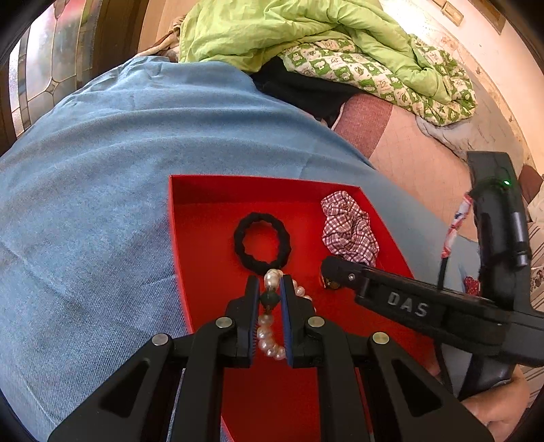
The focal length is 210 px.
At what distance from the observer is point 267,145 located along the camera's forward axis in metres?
0.275

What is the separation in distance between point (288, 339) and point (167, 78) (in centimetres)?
47.5

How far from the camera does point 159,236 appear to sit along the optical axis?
152 mm

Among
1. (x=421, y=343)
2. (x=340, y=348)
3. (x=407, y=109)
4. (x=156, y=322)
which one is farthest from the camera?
(x=407, y=109)

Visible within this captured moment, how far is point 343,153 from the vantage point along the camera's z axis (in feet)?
1.333

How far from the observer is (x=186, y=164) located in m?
0.201

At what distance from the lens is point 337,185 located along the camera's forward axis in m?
0.241

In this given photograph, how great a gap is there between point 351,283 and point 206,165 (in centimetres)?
18.3

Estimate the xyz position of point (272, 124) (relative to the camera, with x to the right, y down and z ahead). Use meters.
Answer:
(0.004, -0.175, 0.325)

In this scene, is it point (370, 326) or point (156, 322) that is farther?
point (370, 326)

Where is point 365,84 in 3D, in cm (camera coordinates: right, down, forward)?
(22.0, -33.2, 36.6)

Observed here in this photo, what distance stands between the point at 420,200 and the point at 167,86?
685 millimetres

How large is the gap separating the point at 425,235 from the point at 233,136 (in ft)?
1.365

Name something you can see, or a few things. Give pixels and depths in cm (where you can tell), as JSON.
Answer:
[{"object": "blue cloth", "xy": [102, 170], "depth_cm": 15.1}, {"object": "pearl bracelet", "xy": [269, 335]}]

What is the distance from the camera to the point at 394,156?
440 mm

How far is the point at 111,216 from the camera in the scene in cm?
13.9

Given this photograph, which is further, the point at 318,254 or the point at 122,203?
the point at 318,254

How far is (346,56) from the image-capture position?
0.352 metres
